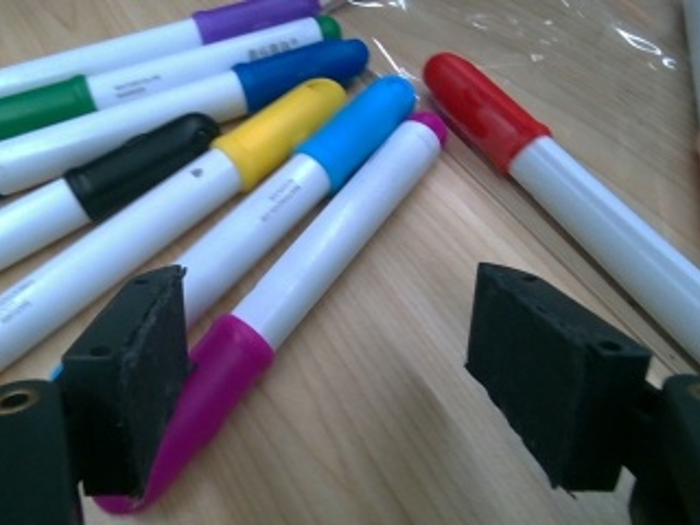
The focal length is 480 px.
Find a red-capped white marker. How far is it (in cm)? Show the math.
Position in the image: (580, 206)
Edge pixels: (576, 239), (617, 197)
Span in pixels = √((617 - 576)² + (239 - 197)²) = 59 px
Real span ≈ 1.5 cm
Distance = focal length × real span / span in pixels = 480 × 1.5 / 59 = 12.2 cm
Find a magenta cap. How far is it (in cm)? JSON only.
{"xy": [211, 383], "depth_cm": 10.5}
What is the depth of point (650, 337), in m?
0.12
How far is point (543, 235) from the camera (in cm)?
13.8
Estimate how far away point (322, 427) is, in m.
0.11
